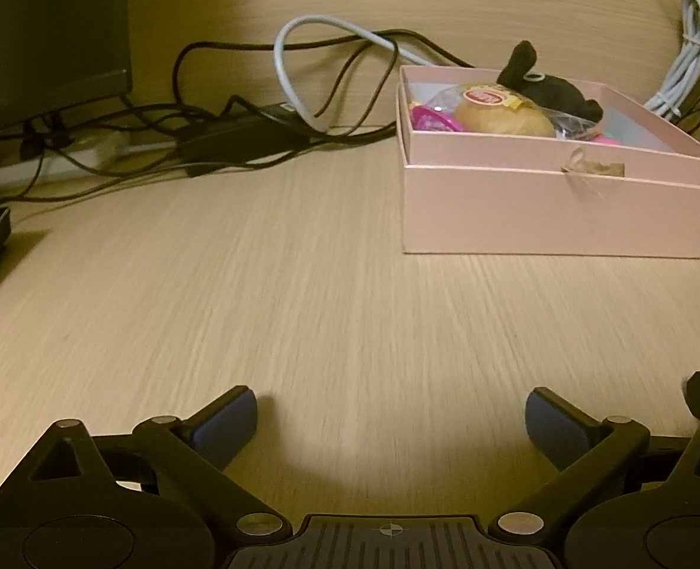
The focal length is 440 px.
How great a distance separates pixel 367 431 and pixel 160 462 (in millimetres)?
89

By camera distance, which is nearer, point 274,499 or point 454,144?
point 274,499

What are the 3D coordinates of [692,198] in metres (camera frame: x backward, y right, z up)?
(-0.195, 0.192, 0.050)

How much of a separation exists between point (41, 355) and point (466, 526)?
8.63 inches

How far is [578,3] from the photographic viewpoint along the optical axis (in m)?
0.32

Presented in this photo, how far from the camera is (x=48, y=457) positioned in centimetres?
7.3

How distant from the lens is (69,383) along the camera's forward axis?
174 millimetres

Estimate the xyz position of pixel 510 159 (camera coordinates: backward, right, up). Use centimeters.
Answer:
(-20.1, 7.7, 6.1)

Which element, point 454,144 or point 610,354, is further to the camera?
point 454,144

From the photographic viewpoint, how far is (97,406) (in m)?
0.16

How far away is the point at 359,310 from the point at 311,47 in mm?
273

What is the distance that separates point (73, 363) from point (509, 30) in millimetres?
414

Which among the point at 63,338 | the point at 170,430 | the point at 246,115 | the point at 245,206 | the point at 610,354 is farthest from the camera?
the point at 246,115

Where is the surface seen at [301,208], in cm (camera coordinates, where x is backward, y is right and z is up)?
(-28.5, -3.1, 4.9)

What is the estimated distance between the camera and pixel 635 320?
18.2 centimetres

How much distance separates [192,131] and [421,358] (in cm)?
29.5

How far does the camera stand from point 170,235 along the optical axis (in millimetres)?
272

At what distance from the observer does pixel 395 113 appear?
39.6 cm

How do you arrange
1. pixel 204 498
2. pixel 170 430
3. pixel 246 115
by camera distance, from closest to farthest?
pixel 204 498 → pixel 170 430 → pixel 246 115

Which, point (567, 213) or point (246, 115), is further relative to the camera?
point (246, 115)

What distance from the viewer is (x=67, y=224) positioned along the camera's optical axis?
0.987ft

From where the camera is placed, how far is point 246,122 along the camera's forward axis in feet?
1.14

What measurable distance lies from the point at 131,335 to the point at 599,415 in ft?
0.69
